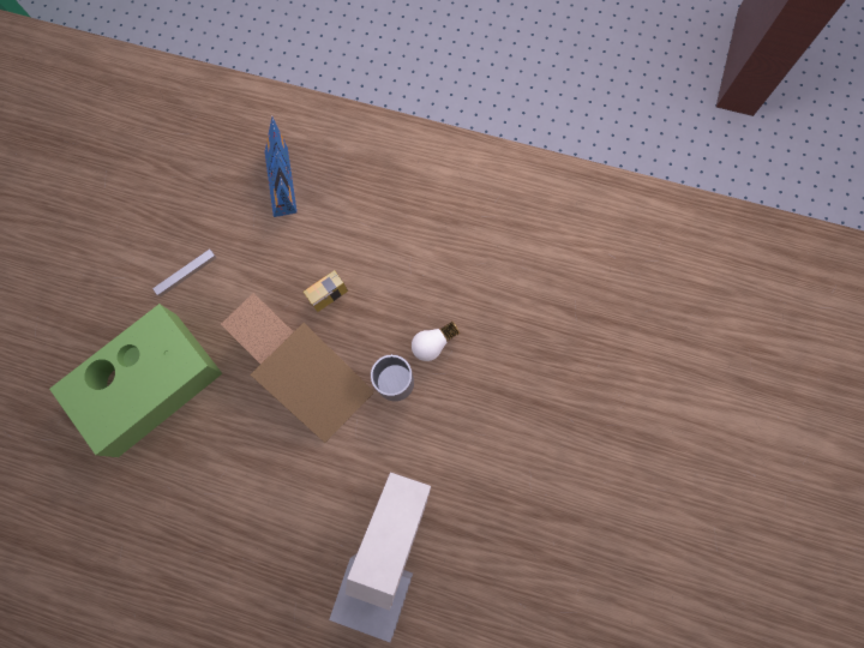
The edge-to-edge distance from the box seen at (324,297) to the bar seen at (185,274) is 18.0 cm.
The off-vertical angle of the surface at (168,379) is 90°.
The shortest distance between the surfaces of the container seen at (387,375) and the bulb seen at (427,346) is 2.0 cm.
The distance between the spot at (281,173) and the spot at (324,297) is 21.1 cm.
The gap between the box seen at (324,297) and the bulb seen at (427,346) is 14.1 cm.
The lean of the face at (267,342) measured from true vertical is 90°.
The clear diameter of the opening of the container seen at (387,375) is 5.7 cm.
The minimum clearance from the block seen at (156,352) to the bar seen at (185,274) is 4.4 cm.
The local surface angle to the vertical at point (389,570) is 57°.
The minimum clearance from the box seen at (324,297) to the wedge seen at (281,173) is 14.4 cm.
